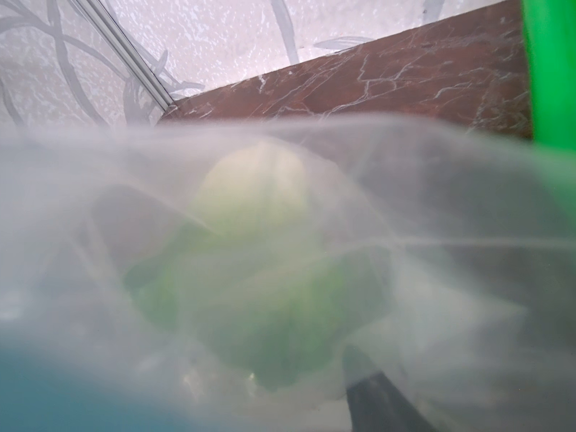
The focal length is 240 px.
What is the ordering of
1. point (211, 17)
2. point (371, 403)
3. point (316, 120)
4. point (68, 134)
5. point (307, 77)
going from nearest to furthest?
point (371, 403) → point (316, 120) → point (307, 77) → point (211, 17) → point (68, 134)

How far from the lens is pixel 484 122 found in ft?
0.731

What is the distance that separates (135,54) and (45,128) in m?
0.254

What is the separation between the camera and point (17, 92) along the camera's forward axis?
0.394m

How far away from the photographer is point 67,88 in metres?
0.458

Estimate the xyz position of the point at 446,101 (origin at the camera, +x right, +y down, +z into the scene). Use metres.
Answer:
(0.147, -0.101, 0.250)

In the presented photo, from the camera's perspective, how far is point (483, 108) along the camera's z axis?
23.0 cm

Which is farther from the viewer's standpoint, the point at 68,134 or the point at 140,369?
the point at 68,134

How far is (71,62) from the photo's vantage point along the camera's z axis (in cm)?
45.9

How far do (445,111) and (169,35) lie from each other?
53.5 cm

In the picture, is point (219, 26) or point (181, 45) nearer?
point (219, 26)

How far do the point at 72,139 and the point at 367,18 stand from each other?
583mm

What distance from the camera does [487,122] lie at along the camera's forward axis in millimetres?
222

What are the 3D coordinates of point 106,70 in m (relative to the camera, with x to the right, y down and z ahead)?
(-0.422, -0.317, 0.517)

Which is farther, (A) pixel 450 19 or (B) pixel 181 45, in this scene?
(B) pixel 181 45

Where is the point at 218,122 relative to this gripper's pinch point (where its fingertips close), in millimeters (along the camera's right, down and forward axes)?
(-113, -205, 324)

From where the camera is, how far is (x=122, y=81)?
1.793ft

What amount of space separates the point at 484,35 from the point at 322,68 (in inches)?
7.14

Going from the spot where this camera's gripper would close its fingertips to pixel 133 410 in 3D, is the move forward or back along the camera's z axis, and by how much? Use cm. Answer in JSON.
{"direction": "back", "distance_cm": 3.5}

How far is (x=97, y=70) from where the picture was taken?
1.639 ft

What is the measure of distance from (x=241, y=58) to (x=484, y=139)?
439mm

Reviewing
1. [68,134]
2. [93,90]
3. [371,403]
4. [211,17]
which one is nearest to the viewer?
[371,403]

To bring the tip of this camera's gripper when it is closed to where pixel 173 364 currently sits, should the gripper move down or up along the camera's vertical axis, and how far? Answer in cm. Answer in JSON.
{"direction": "down", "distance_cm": 6.0}

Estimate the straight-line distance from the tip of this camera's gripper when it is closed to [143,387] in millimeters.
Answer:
42

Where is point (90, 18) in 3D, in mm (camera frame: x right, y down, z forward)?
(-427, -398, 476)

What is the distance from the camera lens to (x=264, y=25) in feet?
1.388

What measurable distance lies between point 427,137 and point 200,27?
461mm
